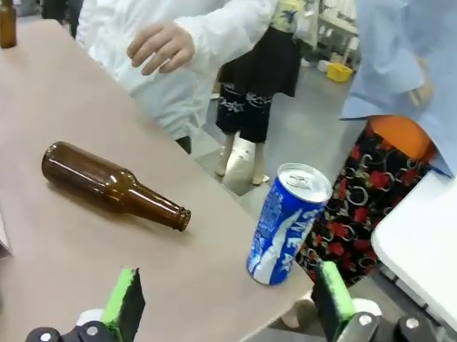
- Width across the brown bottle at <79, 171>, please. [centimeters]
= 5.3
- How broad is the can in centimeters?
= 4.8
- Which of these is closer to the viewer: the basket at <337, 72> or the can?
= can
